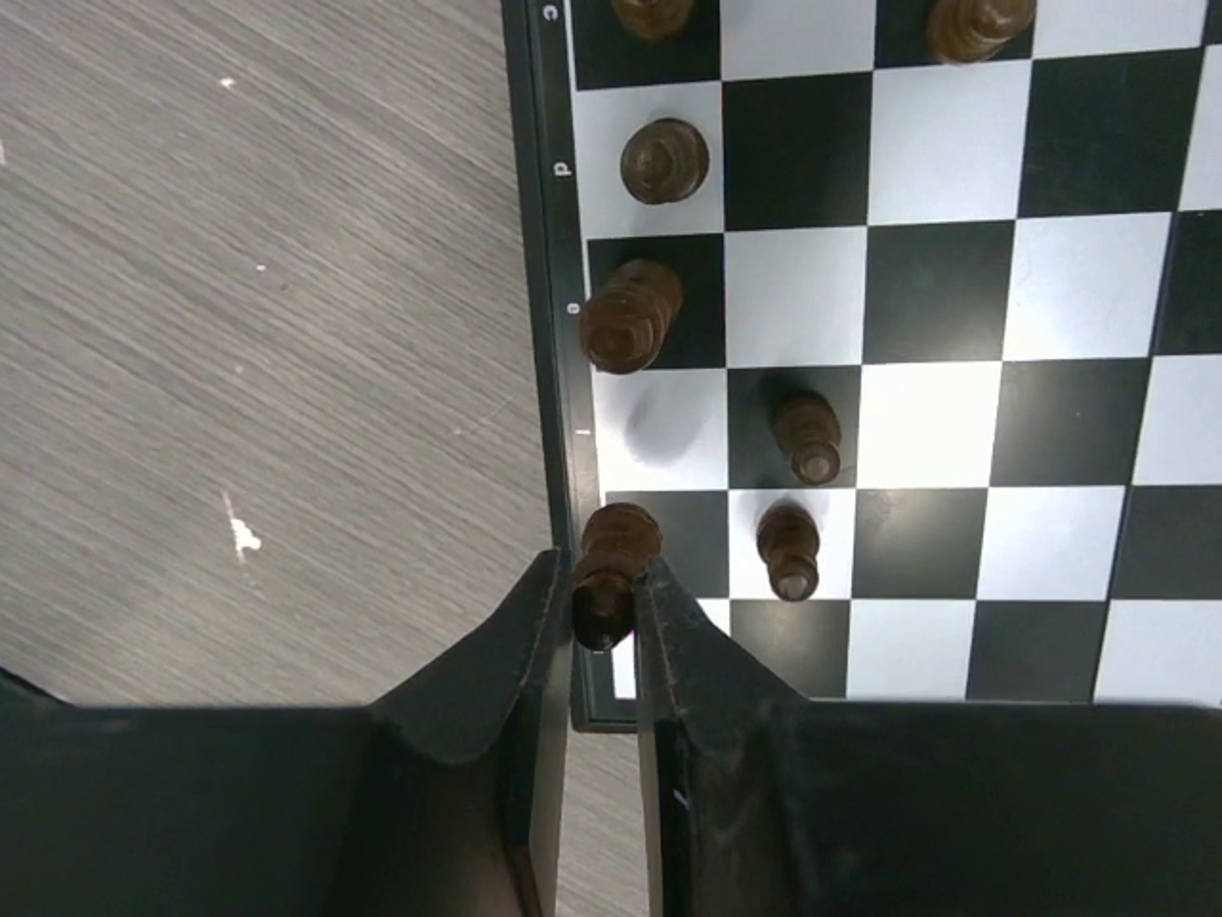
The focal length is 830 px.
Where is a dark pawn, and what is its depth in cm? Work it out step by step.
Pixel: (629, 314)
Endpoints: (592, 298), (666, 334)
Apparent size = sqrt((666 - 592)^2 + (334 - 298)^2) = 82 px
True size ≈ 1.5 cm
Depth = focal length * true size / apparent size = 830 * 1.5 / 82 = 15.2 cm
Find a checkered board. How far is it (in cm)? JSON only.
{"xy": [1074, 249], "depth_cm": 17.9}
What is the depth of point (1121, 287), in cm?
18.0
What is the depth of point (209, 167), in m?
0.212
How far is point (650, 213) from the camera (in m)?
0.187
